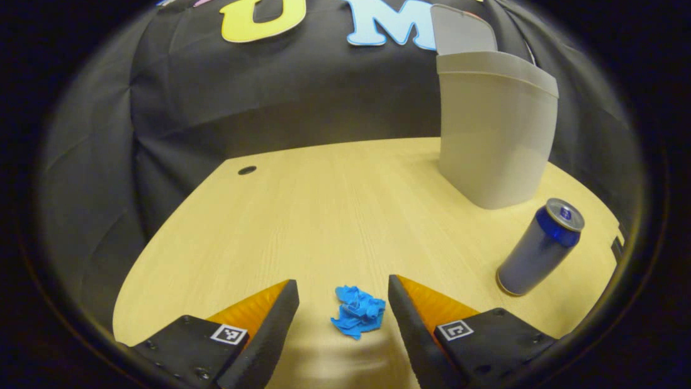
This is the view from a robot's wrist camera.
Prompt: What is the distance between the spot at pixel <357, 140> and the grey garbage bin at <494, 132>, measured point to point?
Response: 50.9 centimeters

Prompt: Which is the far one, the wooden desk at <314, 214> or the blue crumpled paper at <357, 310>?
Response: the wooden desk

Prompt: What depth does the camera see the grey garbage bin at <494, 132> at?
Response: 25.1 centimeters

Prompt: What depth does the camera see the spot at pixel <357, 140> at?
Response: 70.6 centimeters

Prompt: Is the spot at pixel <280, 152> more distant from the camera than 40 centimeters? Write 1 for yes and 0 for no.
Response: 1

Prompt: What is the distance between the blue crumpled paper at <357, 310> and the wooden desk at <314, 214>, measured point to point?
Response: 21.2 centimeters

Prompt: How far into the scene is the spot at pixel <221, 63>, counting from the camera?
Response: 44.6 centimeters

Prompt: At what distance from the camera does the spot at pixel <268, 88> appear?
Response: 54.3 centimeters

